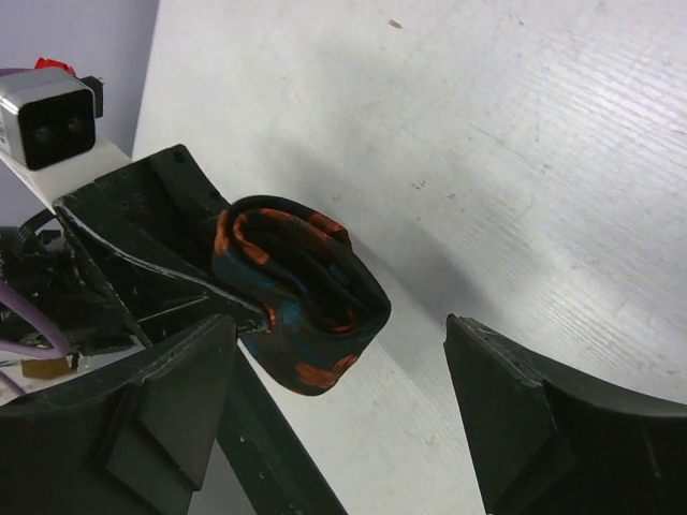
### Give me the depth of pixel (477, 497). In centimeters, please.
26.8 centimeters

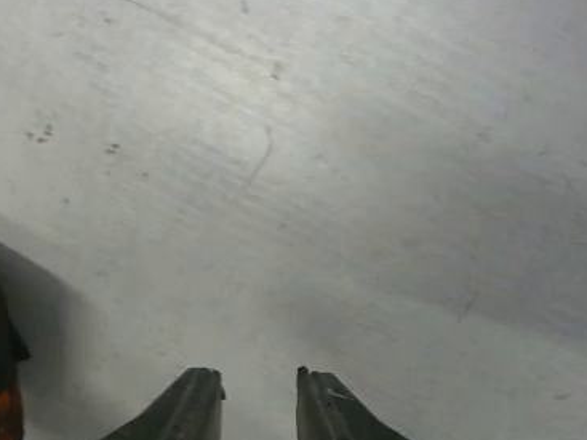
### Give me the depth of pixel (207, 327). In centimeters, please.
20.3 centimeters

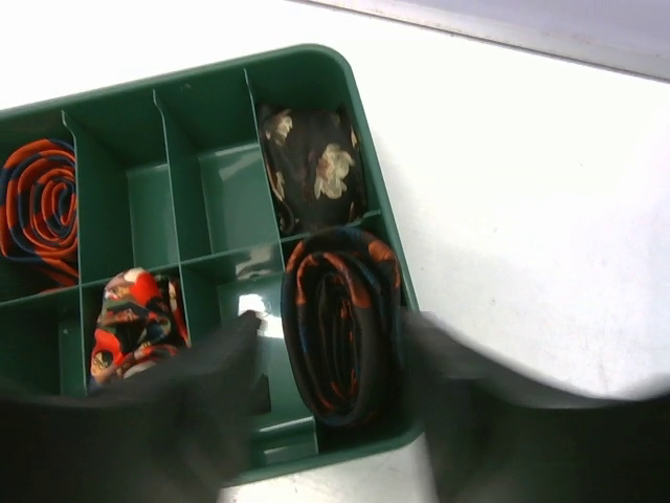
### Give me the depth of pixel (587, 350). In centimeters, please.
27.3 centimeters

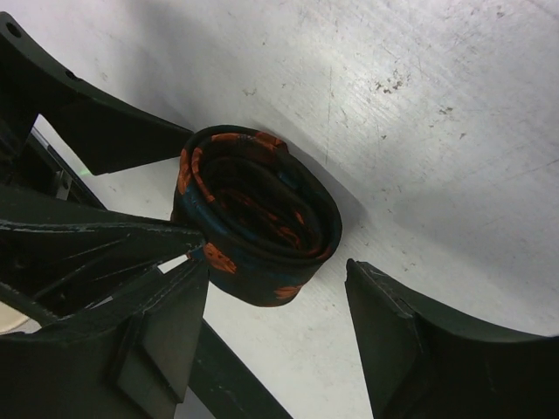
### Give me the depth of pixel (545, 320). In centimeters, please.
15.0 centimeters

